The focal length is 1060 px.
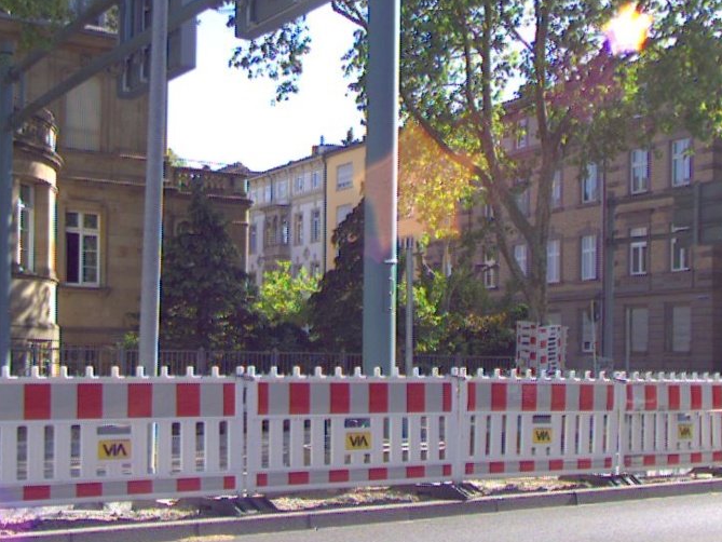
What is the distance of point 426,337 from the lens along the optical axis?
34.1 meters

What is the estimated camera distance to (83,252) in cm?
3272

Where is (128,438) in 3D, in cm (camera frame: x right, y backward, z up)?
(-466, -2075, -321)

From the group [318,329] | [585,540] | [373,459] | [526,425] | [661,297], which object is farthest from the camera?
[661,297]

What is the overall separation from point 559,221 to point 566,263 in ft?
7.07

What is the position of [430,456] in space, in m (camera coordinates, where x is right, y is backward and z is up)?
(0.59, -9.47, -1.58)

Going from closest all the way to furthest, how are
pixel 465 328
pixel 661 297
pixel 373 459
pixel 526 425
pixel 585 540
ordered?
1. pixel 585 540
2. pixel 373 459
3. pixel 526 425
4. pixel 465 328
5. pixel 661 297

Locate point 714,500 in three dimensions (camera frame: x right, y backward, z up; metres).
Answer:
(3.27, -10.20, -2.07)

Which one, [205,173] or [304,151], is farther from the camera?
[304,151]

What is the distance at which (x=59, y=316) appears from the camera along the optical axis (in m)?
31.3

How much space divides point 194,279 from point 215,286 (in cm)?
68

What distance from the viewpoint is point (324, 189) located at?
75.8 m

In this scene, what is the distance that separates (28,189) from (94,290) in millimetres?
4920

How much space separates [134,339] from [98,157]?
590cm

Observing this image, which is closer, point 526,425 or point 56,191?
point 526,425

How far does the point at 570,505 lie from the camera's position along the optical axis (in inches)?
391

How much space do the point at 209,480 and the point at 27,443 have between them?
12487mm

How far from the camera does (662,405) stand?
11.5m

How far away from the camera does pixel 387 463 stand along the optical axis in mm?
9186

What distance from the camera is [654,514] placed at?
30.6 ft

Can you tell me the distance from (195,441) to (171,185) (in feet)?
45.5

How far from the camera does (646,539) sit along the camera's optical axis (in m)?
8.04

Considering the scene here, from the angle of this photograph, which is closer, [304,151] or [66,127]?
[66,127]
